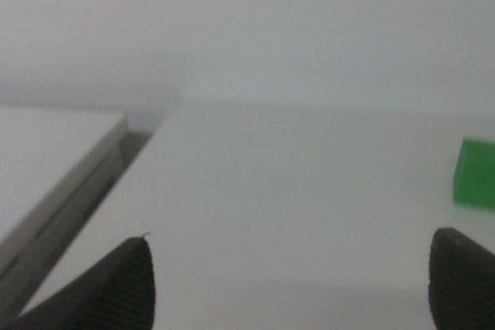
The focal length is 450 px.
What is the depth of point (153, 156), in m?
0.516
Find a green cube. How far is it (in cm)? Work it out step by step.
Location: (486, 174)
Opposite edges: (481, 209), (494, 143)
Size in the image = √((494 - 481)² + (209 - 143)²) = 67 px
Real size ≈ 6.7 cm
Depth = focal length · real size / size in the image = 450 · 6.7 / 67 = 45.0 cm
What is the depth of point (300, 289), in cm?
34.3
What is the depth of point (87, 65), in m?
0.651
